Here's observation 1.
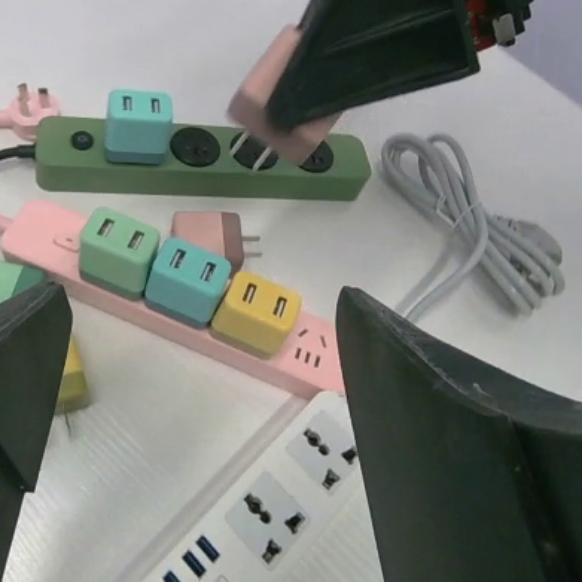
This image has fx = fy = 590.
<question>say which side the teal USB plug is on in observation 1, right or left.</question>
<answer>left</answer>
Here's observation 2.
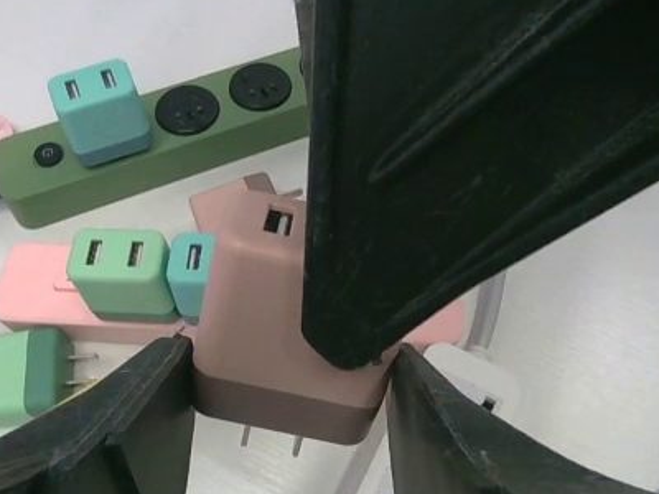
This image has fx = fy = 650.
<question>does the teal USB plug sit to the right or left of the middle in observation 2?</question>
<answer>left</answer>
